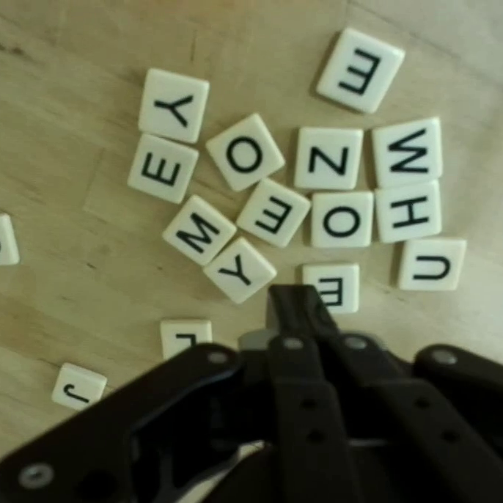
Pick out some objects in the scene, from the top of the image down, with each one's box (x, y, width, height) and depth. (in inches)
- white letter tile: [317, 29, 88, 85], 6.0 in
- white letter tile: [139, 68, 71, 75], 6.4 in
- white letter tile: [206, 114, 79, 77], 6.6 in
- white letter tile: [372, 117, 71, 71], 6.3 in
- white letter tile: [295, 127, 69, 64], 6.5 in
- white letter tile: [128, 134, 71, 70], 6.7 in
- white letter tile: [237, 179, 73, 69], 6.8 in
- white letter tile: [375, 180, 67, 63], 6.6 in
- white letter tile: [311, 191, 63, 57], 6.8 in
- white letter tile: [163, 195, 74, 70], 7.0 in
- white letter tile: [204, 238, 72, 66], 7.2 in
- white letter tile: [398, 238, 69, 53], 6.9 in
- white letter tile: [302, 263, 58, 51], 7.2 in
- white letter tile: [52, 363, 55, 47], 8.4 in

